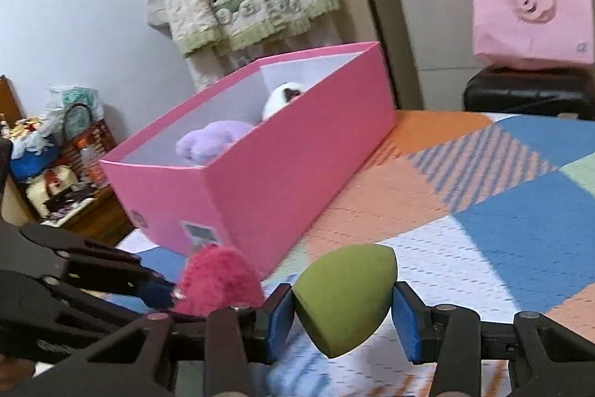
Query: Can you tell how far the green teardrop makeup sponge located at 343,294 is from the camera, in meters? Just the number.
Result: 0.138
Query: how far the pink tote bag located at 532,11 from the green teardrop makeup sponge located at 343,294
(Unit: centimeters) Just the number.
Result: 93.2
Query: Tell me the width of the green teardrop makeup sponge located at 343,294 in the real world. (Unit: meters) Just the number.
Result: 0.045
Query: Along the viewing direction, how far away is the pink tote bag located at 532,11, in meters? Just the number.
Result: 0.756
